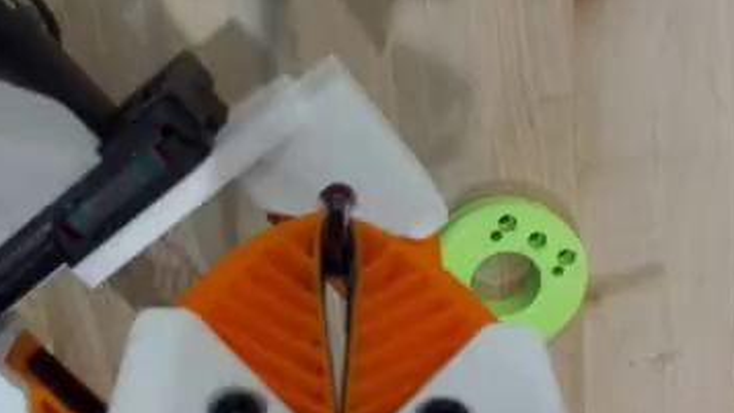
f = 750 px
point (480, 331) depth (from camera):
16.3 cm
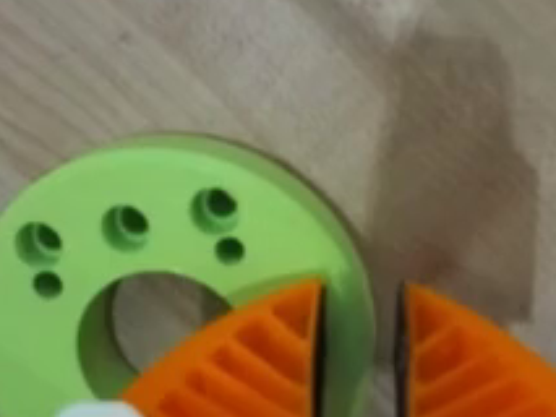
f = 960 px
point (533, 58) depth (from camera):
19.7 cm
